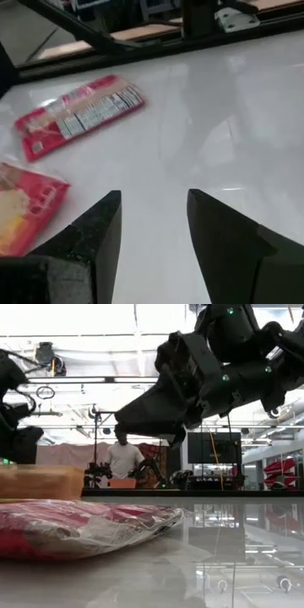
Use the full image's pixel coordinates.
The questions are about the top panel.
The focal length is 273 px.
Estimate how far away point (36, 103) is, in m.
0.430
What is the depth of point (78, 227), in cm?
7.1
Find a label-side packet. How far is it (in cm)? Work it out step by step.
Pixel: (80, 114)
Endpoints: (21, 141), (132, 85)
Size in pixels = sqrt((132 - 21)^2 + (141 - 85)^2) = 124 px
Real size ≈ 16.1 cm
Depth = focal length * real size / size in pixels = 273 * 16.1 / 124 = 35.4 cm
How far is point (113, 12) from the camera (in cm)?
234.7
